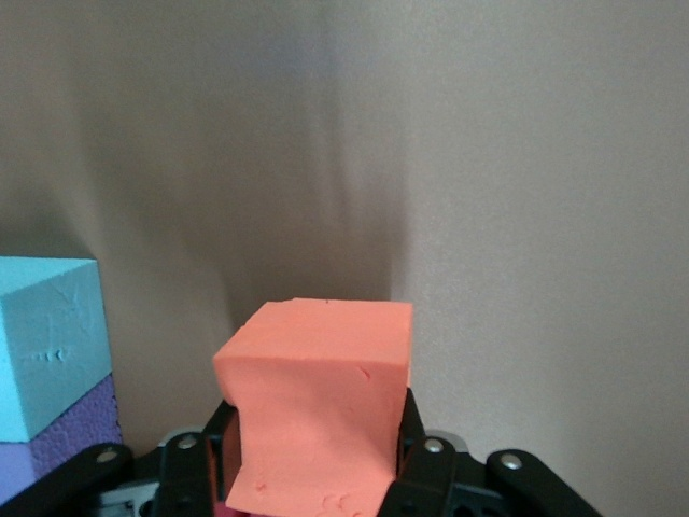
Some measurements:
<question>Measured from the camera, is the spot at (598,128) farther than the spot at (356,499)? Format: JSON</question>
<answer>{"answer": true}</answer>
<question>Please determine how far apart the spot at (534,196) and the light blue block seen at (48,346) are. Report lengths in metres. Format: JSON</question>
<answer>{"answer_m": 0.220}</answer>
<question>Measure how far the spot at (356,499) and the spot at (313,355) are from each other. Report lengths in metres. Format: JSON</question>
<answer>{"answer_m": 0.050}</answer>
<question>The spot at (313,355) — depth? Report lengths in metres. Format: JSON</question>
<answer>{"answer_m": 0.129}</answer>
